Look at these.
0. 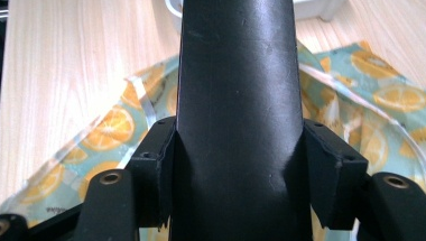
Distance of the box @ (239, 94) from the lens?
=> 9.0 centimetres
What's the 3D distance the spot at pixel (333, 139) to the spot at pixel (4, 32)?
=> 42.5 centimetres
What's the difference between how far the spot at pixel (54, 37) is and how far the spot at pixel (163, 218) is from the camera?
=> 19.9 centimetres
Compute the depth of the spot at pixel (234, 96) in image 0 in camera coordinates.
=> 9.0 centimetres
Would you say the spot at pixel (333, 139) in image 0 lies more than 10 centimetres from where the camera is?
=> No
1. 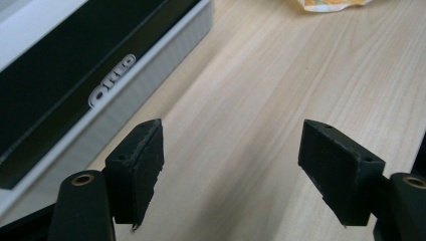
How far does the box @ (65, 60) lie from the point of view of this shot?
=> 12.5 centimetres
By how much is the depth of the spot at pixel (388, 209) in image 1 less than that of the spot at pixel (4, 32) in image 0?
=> 26.2 centimetres
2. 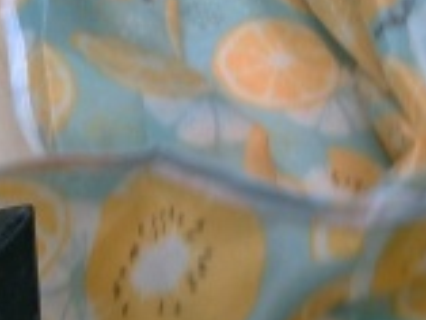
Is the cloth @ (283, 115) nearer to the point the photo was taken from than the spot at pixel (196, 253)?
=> No
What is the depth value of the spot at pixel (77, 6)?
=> 20.5 centimetres
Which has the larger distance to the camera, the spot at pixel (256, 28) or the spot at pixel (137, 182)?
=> The spot at pixel (256, 28)
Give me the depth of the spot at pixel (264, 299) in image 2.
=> 12.6 centimetres
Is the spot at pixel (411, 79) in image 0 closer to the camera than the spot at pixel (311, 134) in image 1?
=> No
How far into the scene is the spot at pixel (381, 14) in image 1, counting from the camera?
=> 20.0 centimetres
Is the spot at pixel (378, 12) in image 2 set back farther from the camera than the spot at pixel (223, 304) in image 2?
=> Yes
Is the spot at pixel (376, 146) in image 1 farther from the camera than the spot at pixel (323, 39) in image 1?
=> No
